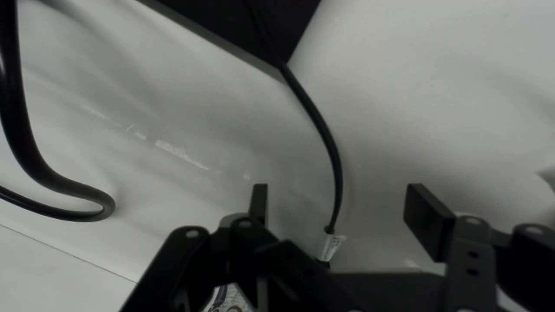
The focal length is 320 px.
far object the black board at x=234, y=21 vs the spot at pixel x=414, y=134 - The spot at pixel x=414, y=134
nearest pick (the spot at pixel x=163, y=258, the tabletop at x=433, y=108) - The spot at pixel x=163, y=258
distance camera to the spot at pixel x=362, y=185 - 209 millimeters
